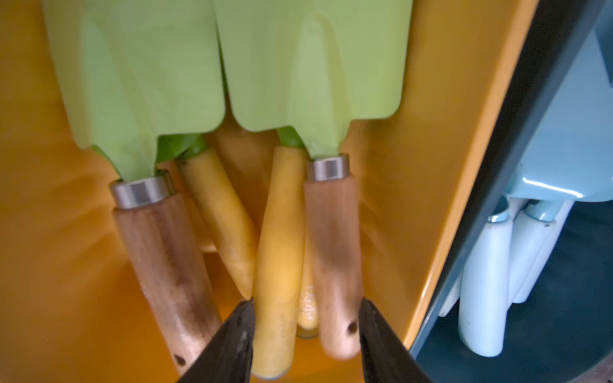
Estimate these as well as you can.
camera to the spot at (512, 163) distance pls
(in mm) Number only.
74
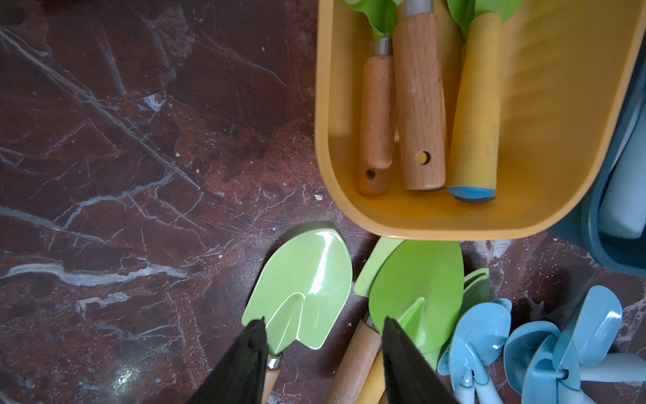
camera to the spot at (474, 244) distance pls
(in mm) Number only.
210
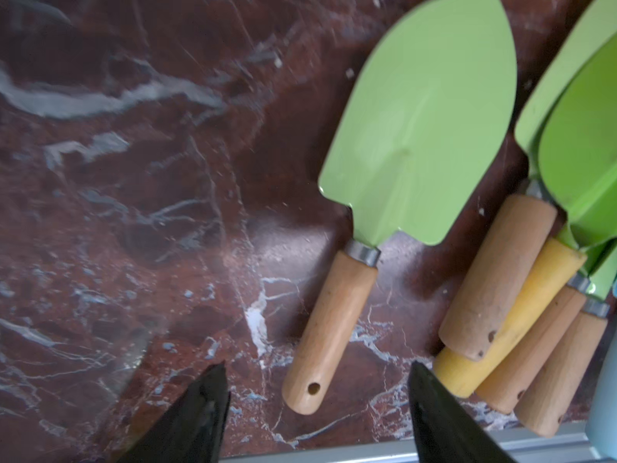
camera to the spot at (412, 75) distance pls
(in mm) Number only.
113
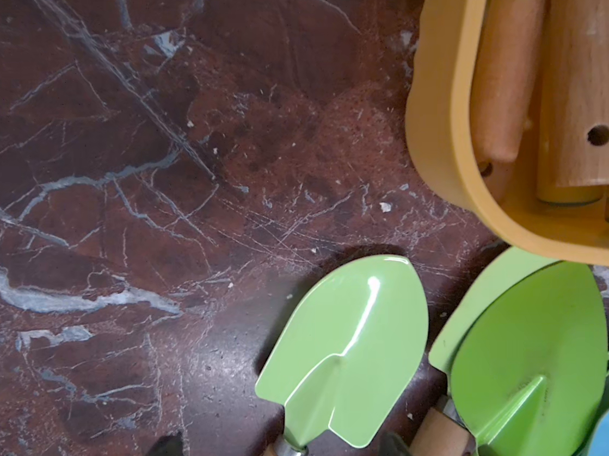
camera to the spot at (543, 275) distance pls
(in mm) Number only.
199
